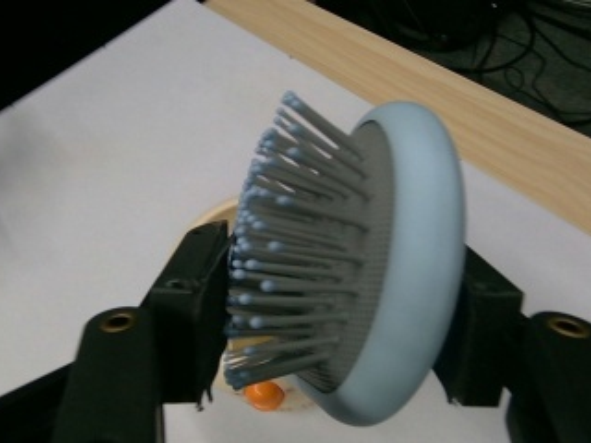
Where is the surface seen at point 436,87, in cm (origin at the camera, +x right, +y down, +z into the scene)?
(13.5, -12.8, 38.9)

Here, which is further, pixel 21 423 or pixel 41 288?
pixel 41 288

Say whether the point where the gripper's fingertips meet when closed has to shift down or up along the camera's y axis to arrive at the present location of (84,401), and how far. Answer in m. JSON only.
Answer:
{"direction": "down", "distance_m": 0.016}

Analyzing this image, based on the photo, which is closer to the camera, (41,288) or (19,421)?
(19,421)

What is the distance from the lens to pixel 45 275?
0.319 m

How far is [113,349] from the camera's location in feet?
0.194

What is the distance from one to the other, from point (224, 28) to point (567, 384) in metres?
0.481

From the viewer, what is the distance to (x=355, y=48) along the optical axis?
17.15 inches

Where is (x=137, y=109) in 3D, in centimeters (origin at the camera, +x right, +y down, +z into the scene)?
(-16.3, -11.5, 40.5)

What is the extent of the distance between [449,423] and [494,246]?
0.119 meters

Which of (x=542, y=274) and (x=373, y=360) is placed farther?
(x=542, y=274)

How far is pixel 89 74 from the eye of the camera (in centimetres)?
44.8

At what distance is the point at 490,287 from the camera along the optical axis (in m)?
0.075

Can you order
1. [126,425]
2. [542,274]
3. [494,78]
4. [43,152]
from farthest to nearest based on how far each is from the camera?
[494,78] > [43,152] > [542,274] > [126,425]

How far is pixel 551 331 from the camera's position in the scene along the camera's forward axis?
0.067 meters

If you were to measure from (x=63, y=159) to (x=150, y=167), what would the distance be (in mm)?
100

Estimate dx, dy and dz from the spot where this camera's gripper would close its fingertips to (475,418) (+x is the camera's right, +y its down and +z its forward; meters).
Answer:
(0.098, 0.104, 0.117)

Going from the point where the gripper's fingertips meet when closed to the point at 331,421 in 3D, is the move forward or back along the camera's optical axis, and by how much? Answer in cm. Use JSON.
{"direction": "forward", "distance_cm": 12.5}

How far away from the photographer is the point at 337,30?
456 mm

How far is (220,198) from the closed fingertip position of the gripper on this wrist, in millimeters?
231

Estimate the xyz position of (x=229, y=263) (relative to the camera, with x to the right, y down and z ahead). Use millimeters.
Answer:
(-14, 9, 87)

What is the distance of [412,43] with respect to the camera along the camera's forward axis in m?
1.377

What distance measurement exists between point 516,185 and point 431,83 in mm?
132

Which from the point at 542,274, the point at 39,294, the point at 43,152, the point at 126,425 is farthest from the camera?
the point at 43,152

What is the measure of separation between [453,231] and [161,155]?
1.109ft

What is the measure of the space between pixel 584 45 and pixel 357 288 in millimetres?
1615

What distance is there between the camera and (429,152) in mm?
77
